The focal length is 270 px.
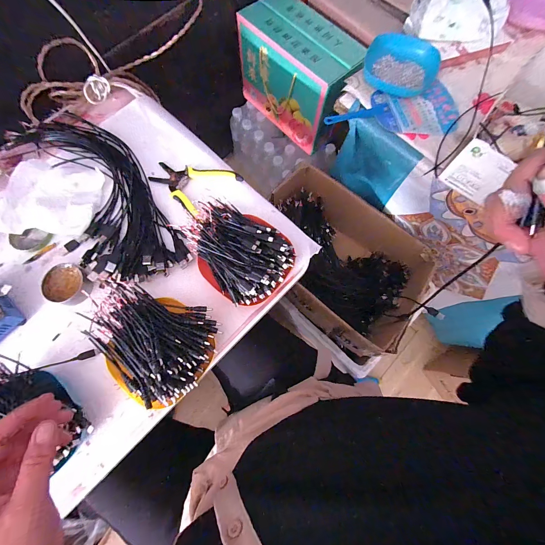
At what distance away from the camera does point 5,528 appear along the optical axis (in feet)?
0.601

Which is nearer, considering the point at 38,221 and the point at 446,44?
the point at 38,221

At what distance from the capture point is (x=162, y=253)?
45.3 cm

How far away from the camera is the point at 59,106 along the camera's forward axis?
537 mm

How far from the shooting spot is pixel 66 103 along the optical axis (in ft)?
1.782

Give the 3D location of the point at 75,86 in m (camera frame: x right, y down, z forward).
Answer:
(-0.385, -0.364, 0.525)

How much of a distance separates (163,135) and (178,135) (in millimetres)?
30

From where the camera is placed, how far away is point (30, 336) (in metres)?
0.417

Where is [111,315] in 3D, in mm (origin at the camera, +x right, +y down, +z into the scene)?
(-228, 60, 380)

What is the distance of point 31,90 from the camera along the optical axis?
499 millimetres

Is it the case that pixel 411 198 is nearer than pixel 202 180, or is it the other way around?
pixel 202 180

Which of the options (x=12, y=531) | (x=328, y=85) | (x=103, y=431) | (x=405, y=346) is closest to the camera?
(x=12, y=531)

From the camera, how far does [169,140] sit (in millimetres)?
523

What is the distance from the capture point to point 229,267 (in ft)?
1.313

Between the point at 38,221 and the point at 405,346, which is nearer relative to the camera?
the point at 38,221

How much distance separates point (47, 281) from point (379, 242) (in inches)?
29.72

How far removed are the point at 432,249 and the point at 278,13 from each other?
711 millimetres

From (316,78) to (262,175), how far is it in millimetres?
353

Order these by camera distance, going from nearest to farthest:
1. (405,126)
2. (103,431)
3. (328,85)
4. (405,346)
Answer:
(103,431)
(405,126)
(328,85)
(405,346)

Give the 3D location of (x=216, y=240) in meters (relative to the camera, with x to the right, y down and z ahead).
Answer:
(-0.084, -0.048, 0.408)

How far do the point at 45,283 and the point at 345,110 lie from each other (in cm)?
61.0

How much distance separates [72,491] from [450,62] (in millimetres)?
992

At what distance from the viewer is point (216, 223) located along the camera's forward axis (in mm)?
421
